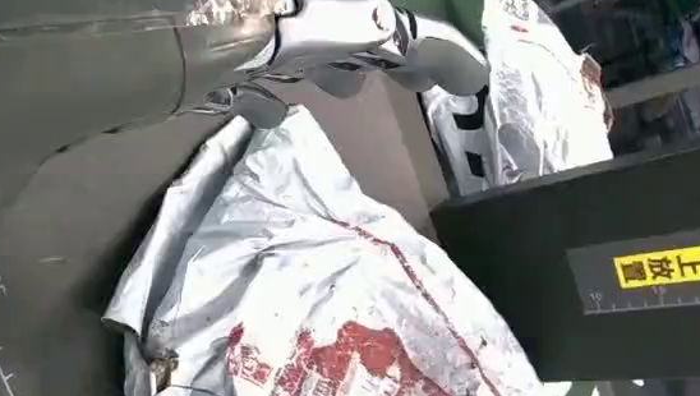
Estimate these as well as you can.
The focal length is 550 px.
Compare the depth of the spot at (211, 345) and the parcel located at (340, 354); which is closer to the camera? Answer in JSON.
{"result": "spot at (211, 345)"}
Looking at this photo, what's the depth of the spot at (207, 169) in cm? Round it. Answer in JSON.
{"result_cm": 24}
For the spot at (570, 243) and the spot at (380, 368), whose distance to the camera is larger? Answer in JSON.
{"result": "spot at (570, 243)"}
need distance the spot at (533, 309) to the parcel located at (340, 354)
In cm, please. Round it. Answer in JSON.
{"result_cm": 19}
